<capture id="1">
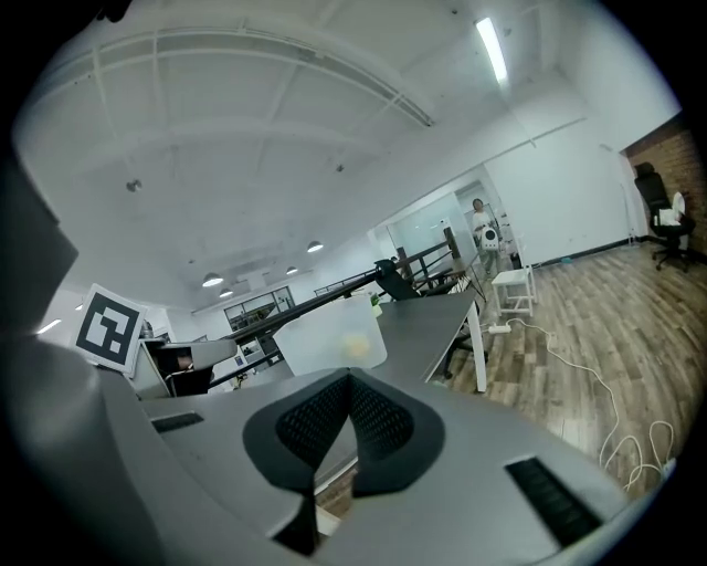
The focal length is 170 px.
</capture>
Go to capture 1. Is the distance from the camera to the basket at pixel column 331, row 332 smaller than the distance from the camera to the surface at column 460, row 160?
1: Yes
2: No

1: Yes

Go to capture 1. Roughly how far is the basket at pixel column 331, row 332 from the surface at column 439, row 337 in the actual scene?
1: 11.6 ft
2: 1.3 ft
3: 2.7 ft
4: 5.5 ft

2: 1.3 ft

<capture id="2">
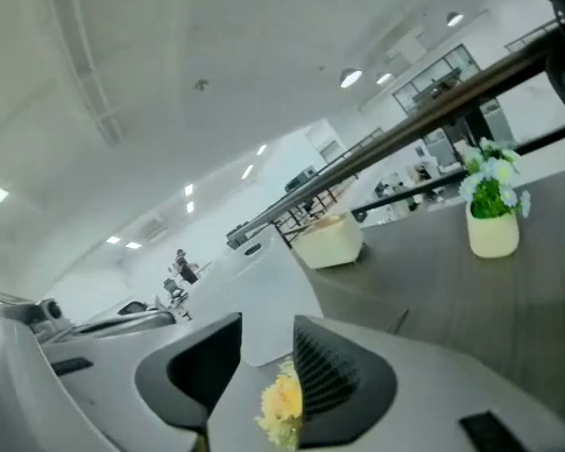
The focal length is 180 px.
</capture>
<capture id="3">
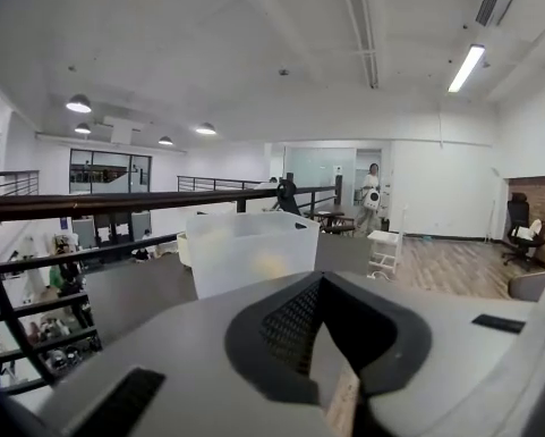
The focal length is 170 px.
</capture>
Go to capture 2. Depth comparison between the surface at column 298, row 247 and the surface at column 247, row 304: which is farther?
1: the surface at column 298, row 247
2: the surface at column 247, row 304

1: the surface at column 298, row 247

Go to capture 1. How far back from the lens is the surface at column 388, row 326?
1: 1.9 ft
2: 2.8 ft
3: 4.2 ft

2: 2.8 ft

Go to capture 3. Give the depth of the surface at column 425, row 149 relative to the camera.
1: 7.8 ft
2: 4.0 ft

1: 7.8 ft

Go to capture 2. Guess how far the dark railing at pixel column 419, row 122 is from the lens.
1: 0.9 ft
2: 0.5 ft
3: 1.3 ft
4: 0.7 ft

3: 1.3 ft

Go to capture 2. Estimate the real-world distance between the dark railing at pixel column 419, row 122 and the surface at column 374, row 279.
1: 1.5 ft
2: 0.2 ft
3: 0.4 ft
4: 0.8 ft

1: 1.5 ft

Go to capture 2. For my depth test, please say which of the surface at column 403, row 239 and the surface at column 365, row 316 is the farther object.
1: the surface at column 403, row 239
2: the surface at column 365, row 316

1: the surface at column 403, row 239

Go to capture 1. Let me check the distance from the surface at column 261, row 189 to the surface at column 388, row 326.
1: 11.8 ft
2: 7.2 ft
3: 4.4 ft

1: 11.8 ft

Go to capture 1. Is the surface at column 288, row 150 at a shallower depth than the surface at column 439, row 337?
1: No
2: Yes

1: No

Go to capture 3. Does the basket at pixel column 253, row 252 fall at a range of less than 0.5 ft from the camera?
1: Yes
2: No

2: No

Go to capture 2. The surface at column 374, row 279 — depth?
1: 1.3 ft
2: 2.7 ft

1: 1.3 ft

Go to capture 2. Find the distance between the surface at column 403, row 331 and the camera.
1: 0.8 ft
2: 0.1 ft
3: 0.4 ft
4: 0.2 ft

1: 0.8 ft

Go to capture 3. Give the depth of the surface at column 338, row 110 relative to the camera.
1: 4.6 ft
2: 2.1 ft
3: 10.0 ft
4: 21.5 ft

3: 10.0 ft

